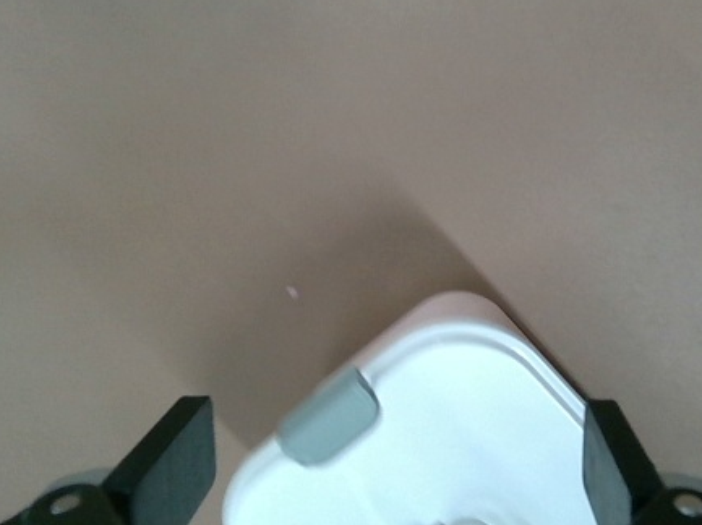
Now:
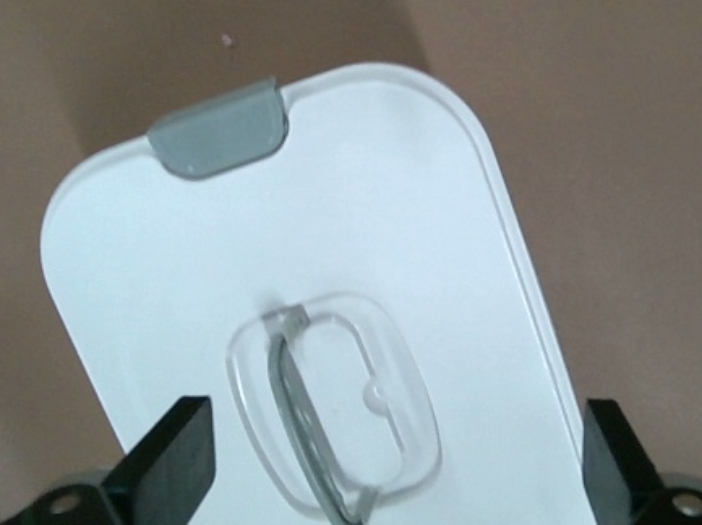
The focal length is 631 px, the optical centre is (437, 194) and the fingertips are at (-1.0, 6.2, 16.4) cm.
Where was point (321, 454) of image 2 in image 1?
out of view
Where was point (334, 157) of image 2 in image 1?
[424, 410]
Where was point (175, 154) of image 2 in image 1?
[307, 453]
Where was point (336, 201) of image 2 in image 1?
[437, 440]
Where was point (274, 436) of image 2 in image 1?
out of view
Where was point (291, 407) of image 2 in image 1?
out of view
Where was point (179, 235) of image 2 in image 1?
[331, 507]
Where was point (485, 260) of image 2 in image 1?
[565, 440]
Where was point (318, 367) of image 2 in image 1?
out of view
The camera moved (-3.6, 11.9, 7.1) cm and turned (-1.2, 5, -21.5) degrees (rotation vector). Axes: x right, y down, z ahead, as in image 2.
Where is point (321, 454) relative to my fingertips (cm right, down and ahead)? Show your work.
In image 1: out of view, so can't triangulate
Estimated depth ≈ 31.4 cm
Right of the camera = (x − centre x) × depth / focal length = (321 − 437) × 31.4 / 631 = -5.8 cm
Down from the camera = (y − centre y) × depth / focal length = (454 − 194) × 31.4 / 631 = 12.9 cm
Offset = (right, down, depth) − fingertips = (-5.8, 12.9, 31.4) − (-1.0, 6.2, 16.4) = (-4.8, 6.7, 15.0) cm
Between the fingers? no
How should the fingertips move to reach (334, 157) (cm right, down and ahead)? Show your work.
In image 1: (424, 410)
Lens distortion: small
Corrected for the turn = (424, 410) rotated by (1.2, -5, 21.5) degrees = (294, 368)
Shift in y = 368 − 157 = 211 px
Pixels from centre = 368 − 194 = 174 px
Depth = (focal length × move down − pixels from centre × move ahead) / shift = (631 × 11.9 − 174 × 7.1) / 211 = (7508.9 − 1235.4) / 211 = 6273.5 / 211 = 29.7 cm
Right of the camera = (x − centre x) × depth / focal length = (334 − 437) × 29.7 / 631 = -4.8 cm
Down from the camera = (y − centre y) × depth / focal length = (157 − 194) × 29.7 / 631 = -1.7 cm
Offset = (right, down, depth) − fingertips = (-4.8, -1.7, 29.7) − (-1.0, 6.2, 16.4) = (-3.8, -7.9, 13.3) cm
Between the fingers? no
